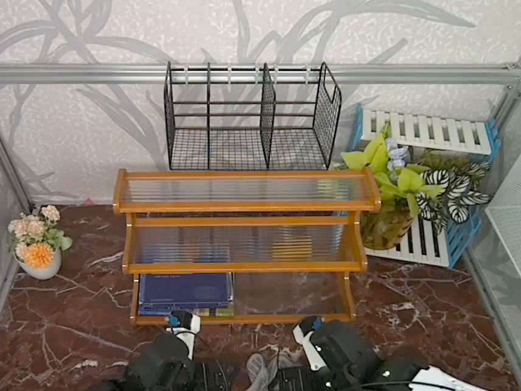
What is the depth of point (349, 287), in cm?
101.1
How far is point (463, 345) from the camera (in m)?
0.96
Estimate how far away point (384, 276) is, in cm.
108.3
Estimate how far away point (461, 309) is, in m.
1.02
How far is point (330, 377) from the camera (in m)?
0.71
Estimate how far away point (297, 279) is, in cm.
107.4
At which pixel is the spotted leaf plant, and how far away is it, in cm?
(461, 192), 89.9 cm
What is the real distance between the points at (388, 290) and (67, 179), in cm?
87.1
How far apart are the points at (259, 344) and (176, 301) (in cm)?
20.3
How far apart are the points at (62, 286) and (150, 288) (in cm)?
22.5
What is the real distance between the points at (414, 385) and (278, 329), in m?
0.43
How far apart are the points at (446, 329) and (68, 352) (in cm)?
82.7
